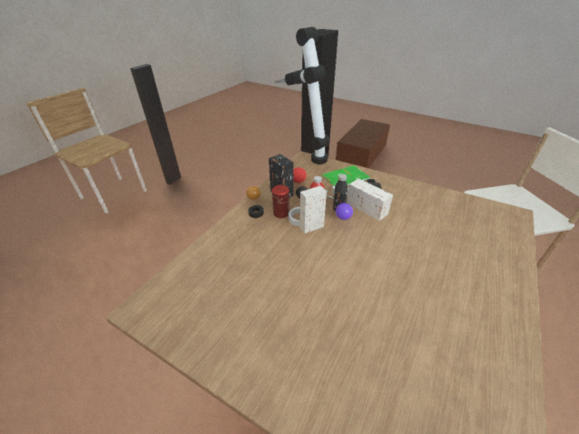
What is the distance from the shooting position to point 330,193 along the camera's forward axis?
1.362m

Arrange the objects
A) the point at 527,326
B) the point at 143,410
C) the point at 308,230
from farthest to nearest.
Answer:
the point at 143,410
the point at 308,230
the point at 527,326

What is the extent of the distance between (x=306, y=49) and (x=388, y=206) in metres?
0.745

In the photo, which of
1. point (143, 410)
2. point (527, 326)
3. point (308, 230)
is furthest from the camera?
point (143, 410)

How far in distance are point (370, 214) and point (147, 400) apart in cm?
134.8

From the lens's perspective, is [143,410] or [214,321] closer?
[214,321]

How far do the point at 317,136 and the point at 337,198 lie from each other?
42.3 cm

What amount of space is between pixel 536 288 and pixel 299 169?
952 millimetres

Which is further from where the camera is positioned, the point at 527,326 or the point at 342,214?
the point at 342,214

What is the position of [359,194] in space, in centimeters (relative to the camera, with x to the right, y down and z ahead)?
(28.2, -8.9, 122.6)

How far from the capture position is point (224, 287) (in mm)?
965

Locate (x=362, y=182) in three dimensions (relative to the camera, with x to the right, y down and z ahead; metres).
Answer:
(0.299, -0.143, 1.252)

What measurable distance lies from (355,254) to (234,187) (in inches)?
77.33

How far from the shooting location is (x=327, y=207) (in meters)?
1.280

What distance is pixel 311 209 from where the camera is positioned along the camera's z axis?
1.096 metres

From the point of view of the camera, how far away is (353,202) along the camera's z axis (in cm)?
127.3

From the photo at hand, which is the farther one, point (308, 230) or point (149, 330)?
point (308, 230)

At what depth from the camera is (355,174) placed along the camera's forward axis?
1.462 m

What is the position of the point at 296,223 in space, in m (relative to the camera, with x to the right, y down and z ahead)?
(0.026, 0.026, 1.183)

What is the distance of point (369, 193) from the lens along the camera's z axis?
1.191m

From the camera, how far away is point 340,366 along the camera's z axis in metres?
0.769

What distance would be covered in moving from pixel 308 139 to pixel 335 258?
201.6 cm

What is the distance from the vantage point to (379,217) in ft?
3.935
